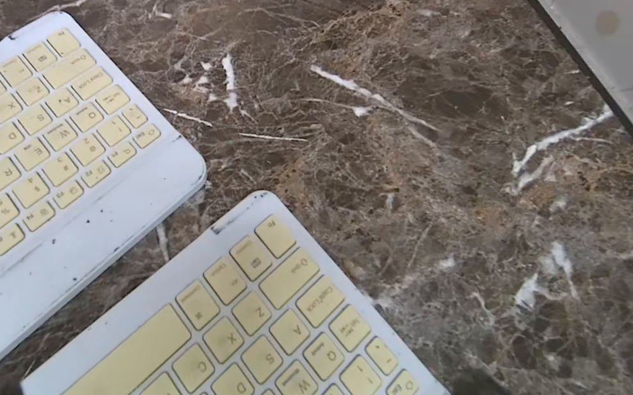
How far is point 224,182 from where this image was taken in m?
0.230

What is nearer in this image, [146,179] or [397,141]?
[146,179]

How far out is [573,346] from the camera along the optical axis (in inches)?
9.50

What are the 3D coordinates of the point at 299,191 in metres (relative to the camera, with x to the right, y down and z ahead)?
(-0.011, -0.004, 0.238)

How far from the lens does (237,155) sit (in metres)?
0.238

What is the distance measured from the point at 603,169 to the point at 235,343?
0.235 m

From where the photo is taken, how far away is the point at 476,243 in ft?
0.822

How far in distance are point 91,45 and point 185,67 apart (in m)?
0.060

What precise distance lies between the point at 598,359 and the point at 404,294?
0.093 metres

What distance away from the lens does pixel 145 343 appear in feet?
0.618

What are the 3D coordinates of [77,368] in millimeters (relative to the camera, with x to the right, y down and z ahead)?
(-104, 69, 178)

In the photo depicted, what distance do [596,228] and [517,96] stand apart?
0.276ft

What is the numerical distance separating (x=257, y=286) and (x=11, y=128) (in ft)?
0.507

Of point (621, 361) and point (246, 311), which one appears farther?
point (621, 361)

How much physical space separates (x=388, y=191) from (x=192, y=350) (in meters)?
0.130

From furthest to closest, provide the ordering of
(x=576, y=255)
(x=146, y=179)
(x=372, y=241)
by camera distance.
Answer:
(x=576, y=255) → (x=372, y=241) → (x=146, y=179)

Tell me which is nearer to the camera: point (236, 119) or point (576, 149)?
point (236, 119)

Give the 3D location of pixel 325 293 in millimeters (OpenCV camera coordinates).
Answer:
(2, 42, 216)

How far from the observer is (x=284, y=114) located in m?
0.255

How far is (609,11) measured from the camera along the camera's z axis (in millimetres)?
370

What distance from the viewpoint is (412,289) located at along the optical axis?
0.763 ft

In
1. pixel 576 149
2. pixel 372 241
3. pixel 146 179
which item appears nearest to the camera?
pixel 146 179

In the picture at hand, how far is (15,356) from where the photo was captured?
0.176 m
